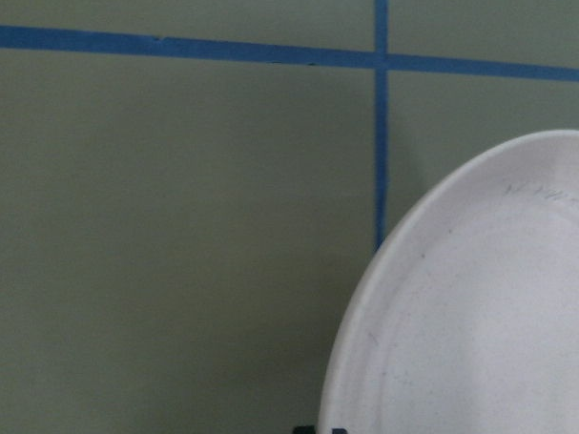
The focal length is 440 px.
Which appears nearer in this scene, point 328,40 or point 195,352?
point 195,352

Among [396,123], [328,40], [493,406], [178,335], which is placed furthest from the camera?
[396,123]

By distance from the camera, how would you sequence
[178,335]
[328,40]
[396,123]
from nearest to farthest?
[178,335] → [328,40] → [396,123]

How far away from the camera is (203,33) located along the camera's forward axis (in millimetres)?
246

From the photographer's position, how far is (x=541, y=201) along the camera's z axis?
0.21 metres

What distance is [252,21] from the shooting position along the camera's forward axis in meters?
0.26

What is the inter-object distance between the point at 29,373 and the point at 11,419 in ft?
0.08

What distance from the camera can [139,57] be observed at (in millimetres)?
233

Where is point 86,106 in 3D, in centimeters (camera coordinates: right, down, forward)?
(-10.3, -5.6, 22.5)

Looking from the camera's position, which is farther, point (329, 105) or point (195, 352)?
point (329, 105)

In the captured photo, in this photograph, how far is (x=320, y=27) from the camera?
27.4 centimetres

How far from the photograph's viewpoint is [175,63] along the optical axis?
24.0cm

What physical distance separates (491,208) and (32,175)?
8.55 inches

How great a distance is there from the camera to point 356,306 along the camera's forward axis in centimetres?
14.7

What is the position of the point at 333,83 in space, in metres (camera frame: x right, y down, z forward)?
(0.028, -0.084, 0.280)

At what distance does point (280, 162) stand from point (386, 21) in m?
0.12

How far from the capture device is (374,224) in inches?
11.73

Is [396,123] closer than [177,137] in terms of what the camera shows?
No

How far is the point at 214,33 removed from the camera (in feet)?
0.81

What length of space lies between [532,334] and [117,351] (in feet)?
0.69

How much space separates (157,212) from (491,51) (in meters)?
0.27

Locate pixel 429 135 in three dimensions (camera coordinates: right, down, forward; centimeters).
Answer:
(9.9, -5.7, 31.4)

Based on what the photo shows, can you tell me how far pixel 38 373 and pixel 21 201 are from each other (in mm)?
87
